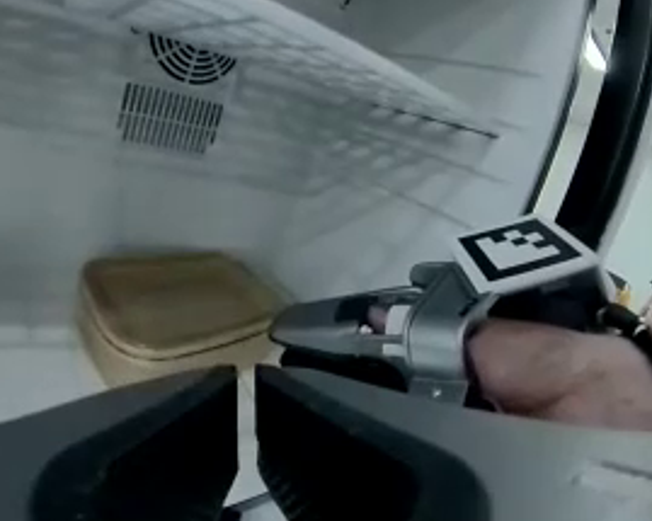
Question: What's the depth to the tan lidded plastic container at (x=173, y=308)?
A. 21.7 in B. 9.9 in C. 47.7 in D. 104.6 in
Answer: B

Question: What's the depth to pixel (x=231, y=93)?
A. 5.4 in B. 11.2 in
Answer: B

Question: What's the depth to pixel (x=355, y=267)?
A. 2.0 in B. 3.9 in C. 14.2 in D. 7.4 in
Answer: C

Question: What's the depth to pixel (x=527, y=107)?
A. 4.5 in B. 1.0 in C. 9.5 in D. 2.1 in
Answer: C

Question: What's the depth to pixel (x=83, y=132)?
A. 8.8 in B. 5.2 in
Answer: A

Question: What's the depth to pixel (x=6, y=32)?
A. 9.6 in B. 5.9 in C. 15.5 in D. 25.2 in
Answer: B

